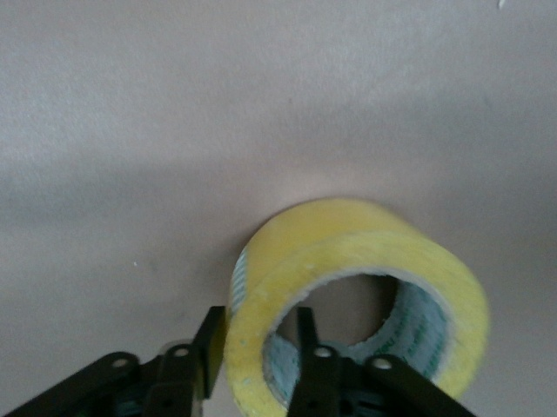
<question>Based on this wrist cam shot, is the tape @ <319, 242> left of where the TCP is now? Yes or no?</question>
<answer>No</answer>
